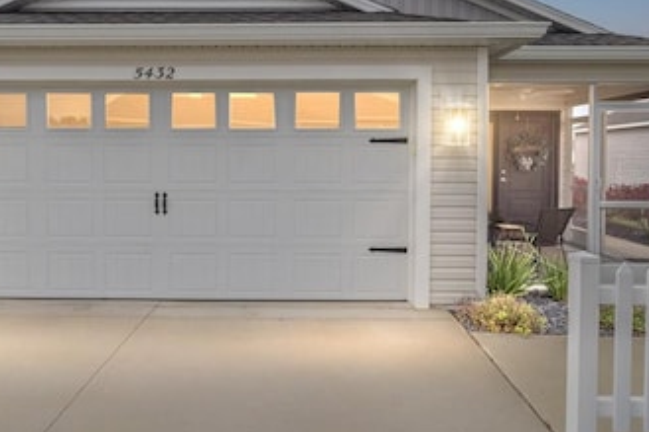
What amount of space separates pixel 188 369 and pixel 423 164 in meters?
3.14

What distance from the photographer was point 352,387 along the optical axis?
443cm

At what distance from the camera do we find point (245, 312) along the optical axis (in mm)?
6281

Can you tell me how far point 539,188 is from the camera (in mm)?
12048

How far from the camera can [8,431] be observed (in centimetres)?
360

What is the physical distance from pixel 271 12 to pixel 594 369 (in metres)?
5.27

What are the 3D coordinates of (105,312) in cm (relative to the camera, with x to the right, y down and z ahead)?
(-221, 96, 618)

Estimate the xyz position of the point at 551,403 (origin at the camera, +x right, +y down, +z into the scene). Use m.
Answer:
(1.46, 1.20, 4.18)

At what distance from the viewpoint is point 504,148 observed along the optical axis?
11958 mm

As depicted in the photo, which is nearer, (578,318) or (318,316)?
(578,318)

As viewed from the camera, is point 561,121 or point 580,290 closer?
point 580,290

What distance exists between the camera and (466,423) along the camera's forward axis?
3.86 meters

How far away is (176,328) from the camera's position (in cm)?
574

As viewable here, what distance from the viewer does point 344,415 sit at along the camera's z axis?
3.95 meters

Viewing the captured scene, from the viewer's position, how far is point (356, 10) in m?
7.05

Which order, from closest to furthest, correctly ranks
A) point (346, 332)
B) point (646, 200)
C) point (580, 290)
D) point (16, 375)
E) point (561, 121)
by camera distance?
point (580, 290) < point (16, 375) < point (346, 332) < point (646, 200) < point (561, 121)

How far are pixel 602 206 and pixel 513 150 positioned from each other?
13.7ft

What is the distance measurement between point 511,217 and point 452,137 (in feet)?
20.9

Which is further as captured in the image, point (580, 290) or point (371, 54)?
point (371, 54)

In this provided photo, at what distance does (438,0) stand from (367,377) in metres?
6.29

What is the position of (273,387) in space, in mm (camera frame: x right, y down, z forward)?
(-364, 1184, 4379)

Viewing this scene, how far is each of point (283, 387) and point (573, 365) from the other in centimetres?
193

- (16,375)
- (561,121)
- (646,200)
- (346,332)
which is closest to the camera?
(16,375)
